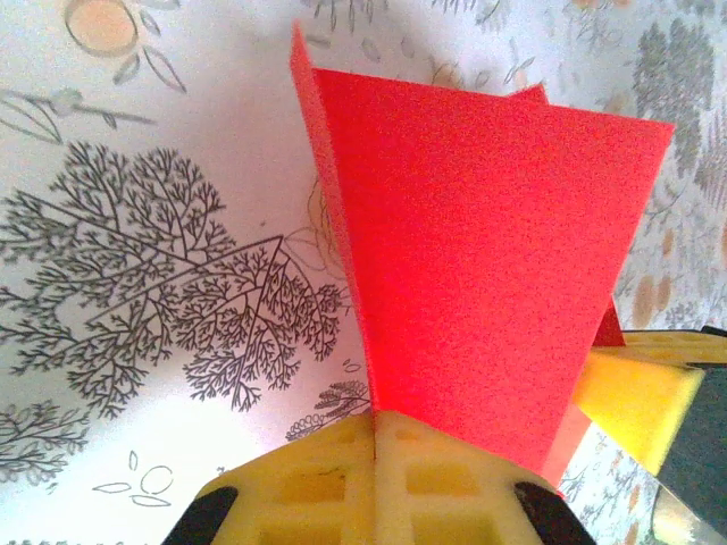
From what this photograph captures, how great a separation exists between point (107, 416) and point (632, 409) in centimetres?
14.5

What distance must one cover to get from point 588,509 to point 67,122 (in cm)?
34.6

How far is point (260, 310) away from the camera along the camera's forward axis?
11.9 centimetres

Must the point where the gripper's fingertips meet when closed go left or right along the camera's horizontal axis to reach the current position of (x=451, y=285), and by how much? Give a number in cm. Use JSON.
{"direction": "right", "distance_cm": 2.1}

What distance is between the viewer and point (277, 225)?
11.9 cm

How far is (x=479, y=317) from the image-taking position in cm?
12.5

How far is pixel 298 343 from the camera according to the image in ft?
0.421

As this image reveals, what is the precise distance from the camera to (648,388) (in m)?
0.133

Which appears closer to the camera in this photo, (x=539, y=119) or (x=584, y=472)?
(x=539, y=119)

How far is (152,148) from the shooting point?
0.097 metres

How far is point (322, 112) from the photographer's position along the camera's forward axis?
0.108 m

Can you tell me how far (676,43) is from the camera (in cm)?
28.7

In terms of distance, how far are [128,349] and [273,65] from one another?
0.255 ft

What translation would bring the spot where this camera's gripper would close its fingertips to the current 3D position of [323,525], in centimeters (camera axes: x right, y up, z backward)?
(-0.8, 0.1, 3.5)

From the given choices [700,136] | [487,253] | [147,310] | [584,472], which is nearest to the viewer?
[147,310]

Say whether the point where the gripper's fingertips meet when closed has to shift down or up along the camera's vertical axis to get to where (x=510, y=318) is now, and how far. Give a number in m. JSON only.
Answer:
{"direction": "up", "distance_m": 0.021}

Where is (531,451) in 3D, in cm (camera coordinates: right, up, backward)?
(5.2, -5.7, -14.1)

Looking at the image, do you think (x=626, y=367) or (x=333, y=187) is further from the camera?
(x=626, y=367)

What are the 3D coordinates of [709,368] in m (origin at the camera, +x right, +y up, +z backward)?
(0.100, -0.028, -0.128)

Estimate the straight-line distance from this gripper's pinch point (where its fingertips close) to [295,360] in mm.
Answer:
43

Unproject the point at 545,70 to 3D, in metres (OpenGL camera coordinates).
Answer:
(0.078, 0.089, -0.193)

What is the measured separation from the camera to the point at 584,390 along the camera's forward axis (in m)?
0.147

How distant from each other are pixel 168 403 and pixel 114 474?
0.019m

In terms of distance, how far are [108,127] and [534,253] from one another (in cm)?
10.9

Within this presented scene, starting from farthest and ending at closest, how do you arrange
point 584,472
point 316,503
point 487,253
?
point 584,472 > point 487,253 > point 316,503

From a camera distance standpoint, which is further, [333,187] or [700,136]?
[700,136]

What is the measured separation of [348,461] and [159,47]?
94mm
